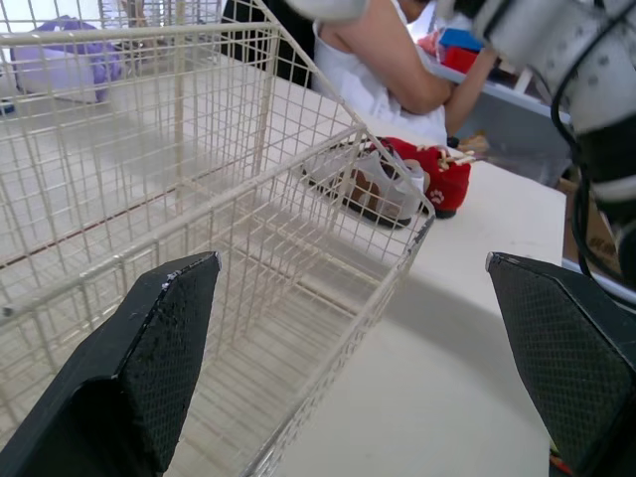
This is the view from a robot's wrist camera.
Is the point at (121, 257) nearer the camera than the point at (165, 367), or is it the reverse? The point at (165, 367)
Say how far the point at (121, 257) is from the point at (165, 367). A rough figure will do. About 6 centimetres
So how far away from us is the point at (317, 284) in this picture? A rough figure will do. About 33 centimetres
